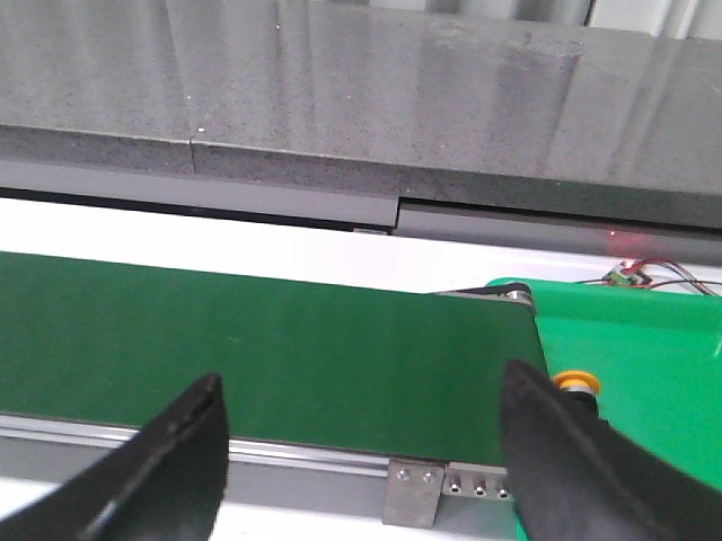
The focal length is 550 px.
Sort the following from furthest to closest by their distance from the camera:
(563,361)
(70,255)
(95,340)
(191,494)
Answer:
1. (70,255)
2. (563,361)
3. (95,340)
4. (191,494)

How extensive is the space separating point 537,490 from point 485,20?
1.072 metres

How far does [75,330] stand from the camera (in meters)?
0.391

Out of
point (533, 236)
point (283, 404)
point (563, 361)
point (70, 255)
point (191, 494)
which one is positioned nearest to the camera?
point (191, 494)

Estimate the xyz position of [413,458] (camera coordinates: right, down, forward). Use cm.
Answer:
(3.3, 12.0, 33.2)

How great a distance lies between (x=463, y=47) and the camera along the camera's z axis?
2.921 ft

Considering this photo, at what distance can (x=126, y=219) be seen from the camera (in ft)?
2.046

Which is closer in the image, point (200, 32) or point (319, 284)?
point (319, 284)

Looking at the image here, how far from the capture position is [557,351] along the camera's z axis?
0.500 metres

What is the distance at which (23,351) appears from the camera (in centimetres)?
37.4

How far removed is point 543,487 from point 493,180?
0.500 m

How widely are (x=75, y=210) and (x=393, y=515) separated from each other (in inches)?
19.11

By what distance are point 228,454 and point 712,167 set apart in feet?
2.176

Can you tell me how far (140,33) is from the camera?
828 mm

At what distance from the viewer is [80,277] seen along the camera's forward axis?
43.4 cm

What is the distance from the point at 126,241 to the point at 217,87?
0.746 ft

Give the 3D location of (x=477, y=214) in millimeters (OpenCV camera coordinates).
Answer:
(132, -47, 612)

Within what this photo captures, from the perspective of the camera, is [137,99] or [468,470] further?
[137,99]

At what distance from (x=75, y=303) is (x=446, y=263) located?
35.5 centimetres

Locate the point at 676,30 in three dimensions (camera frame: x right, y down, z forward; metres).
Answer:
(0.597, -0.425, 1.049)

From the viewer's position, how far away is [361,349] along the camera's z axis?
0.396m

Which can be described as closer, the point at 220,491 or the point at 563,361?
the point at 220,491

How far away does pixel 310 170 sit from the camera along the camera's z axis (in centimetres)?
57.6
